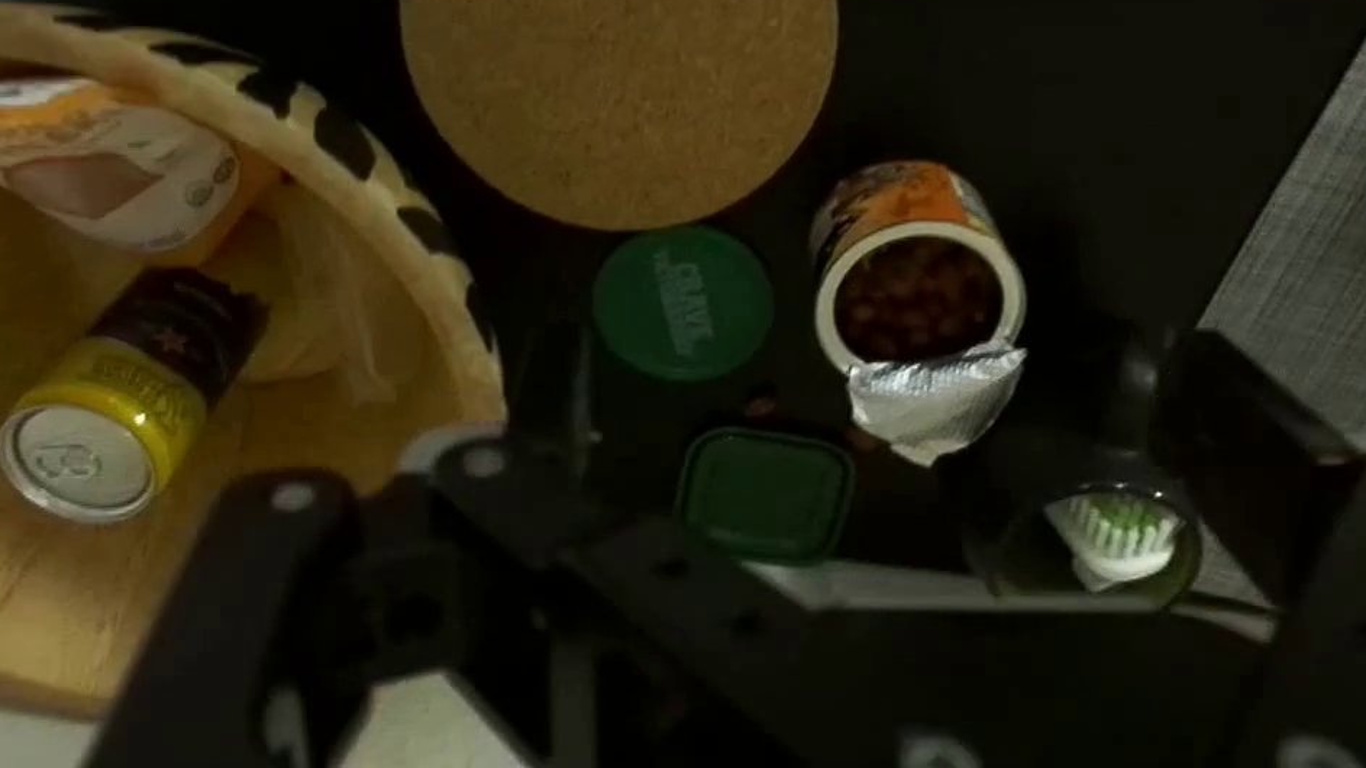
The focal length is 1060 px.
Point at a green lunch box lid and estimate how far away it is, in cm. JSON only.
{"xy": [767, 494], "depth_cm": 56.7}
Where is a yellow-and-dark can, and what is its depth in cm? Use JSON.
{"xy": [132, 393], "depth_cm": 37.5}
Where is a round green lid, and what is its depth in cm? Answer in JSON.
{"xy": [683, 303], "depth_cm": 51.2}
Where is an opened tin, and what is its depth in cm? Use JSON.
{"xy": [900, 196], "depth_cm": 44.3}
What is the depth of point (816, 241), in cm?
47.2
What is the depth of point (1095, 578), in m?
0.460
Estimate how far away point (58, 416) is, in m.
0.366
